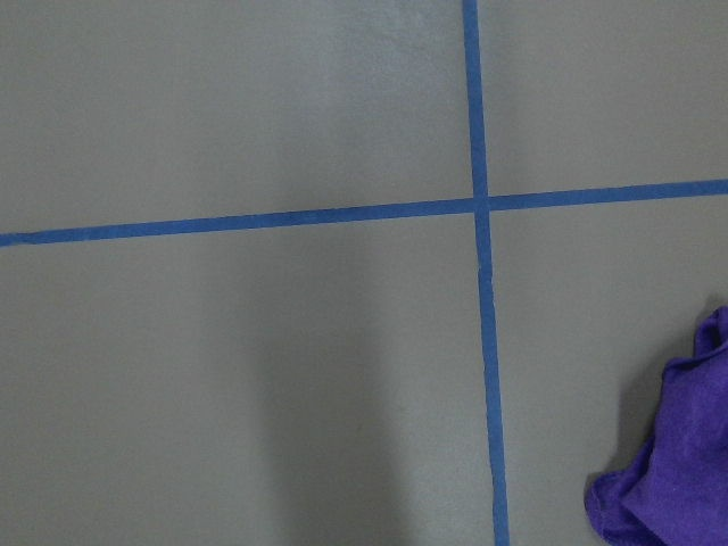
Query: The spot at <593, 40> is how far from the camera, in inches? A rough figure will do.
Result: 14 inches.
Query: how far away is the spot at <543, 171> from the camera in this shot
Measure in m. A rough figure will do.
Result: 0.36 metres.
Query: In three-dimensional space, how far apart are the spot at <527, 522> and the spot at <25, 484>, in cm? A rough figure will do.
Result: 37 centimetres.
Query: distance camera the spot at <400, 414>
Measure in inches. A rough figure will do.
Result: 14 inches.
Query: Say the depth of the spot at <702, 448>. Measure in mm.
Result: 318 millimetres.
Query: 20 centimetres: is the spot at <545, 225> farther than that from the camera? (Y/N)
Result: Y.
